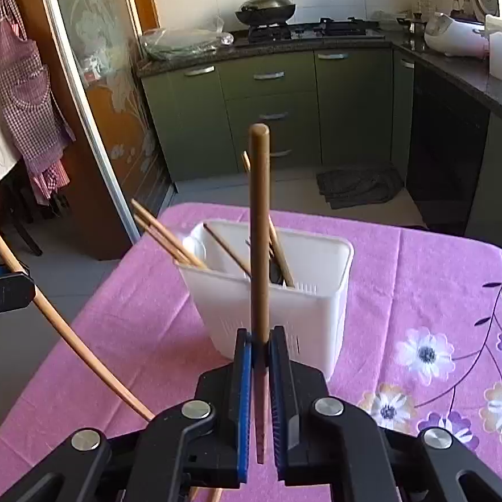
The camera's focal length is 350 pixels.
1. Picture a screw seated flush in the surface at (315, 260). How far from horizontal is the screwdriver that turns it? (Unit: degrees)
17
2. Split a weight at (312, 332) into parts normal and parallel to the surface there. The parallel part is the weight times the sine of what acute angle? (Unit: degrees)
88
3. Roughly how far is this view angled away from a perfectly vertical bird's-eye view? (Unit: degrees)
48
